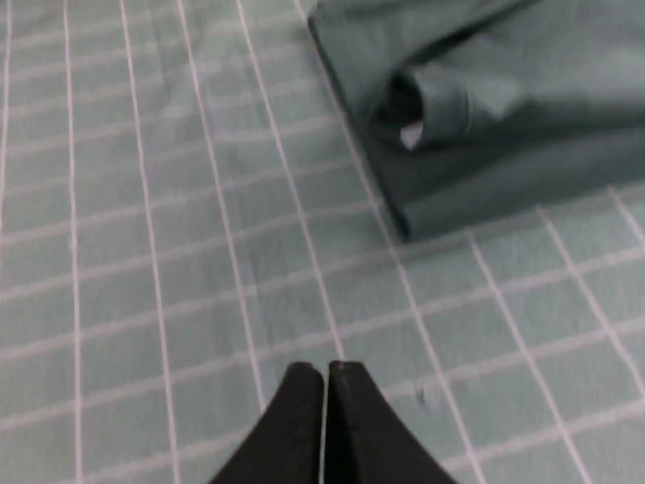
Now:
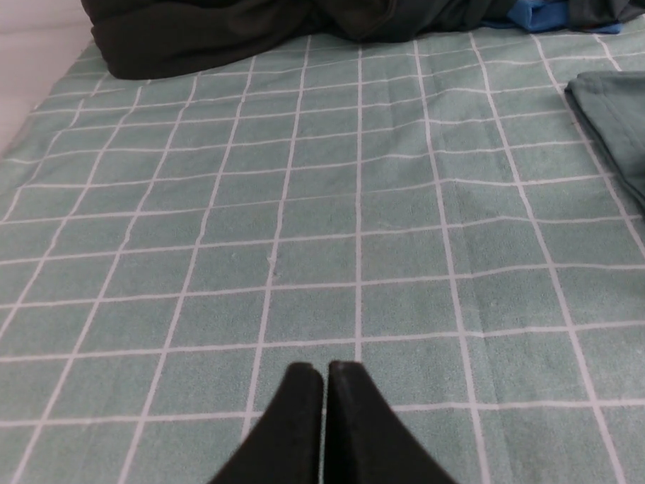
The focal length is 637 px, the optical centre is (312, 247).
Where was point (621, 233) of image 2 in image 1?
[351, 174]
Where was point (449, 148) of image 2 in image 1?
[216, 95]
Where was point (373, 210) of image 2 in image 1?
[156, 177]
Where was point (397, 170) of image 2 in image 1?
[172, 128]
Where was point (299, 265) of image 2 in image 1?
[98, 246]
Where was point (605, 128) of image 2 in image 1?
[342, 66]
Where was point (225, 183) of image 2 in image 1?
[11, 162]
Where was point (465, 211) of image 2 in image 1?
[234, 167]
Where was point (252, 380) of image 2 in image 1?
[77, 365]
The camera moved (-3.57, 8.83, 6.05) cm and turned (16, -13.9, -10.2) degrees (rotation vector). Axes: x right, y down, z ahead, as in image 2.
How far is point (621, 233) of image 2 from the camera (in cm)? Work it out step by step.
Match in image 1: (351, 174)
Lens distortion: small
Without the rotation = (351, 174) rotated by (-16, 13.9, 10.2) degrees = (510, 377)
Parallax in y = 377 - 233 = 144 px
Pixels from centre = 377 - 247 = 130 px
Depth = (focal length · move down - pixels from centre · move ahead) / parallax = (637 · 8.83 - 130 · 6.05) / 144 = (5624.71 - 786.5) / 144 = 4838.21 / 144 = 33.6 cm
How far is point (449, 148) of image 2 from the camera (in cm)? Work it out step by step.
Match in image 1: (216, 95)
Lens distortion: small
Without the rotation = (216, 95) rotated by (-16, 13.9, 10.2) degrees = (384, 275)
Parallax in y = 275 - 148 = 127 px
Pixels from centre = 275 - 247 = 28 px
Depth = (focal length · move down - pixels from centre · move ahead) / parallax = (637 · 8.83 - 28 · 6.05) / 127 = (5624.71 - 169.4) / 127 = 5455.31 / 127 = 43.0 cm
